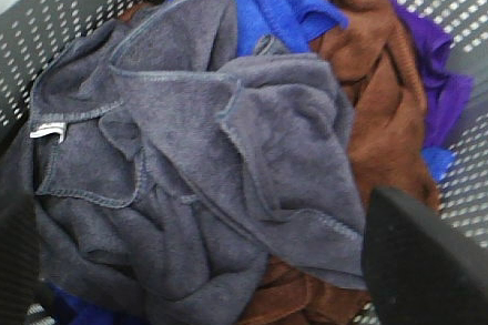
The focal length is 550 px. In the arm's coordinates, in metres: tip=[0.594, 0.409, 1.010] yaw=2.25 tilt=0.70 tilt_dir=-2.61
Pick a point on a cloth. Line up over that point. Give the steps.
Cloth: pixel (276, 7)
Spot straight below the gripper: (143, 254)
Error right in the image ≈ 0.088 m
Error up in the image ≈ 0.172 m
Image right, in the arm's axes = (cos(yaw), sin(yaw)) = (cos(2.25), sin(2.25)) = (-0.628, 0.778)
Image up, in the arm's axes = (-sin(yaw), cos(yaw)) = (-0.778, -0.628)
Move = error right * image right + error up * image up = 0.088 * (-0.628, 0.778) + 0.172 * (-0.778, -0.628) = (-0.189, -0.040) m
Target = tip + move = (0.594, 0.409) + (-0.189, -0.040) = (0.405, 0.369) m
Distance to move = sqrt((-0.189)^2 + (-0.040)^2) = 0.193 m
Lined up before moving (within 0.02 m)? 0.193 >= 0.02, so no
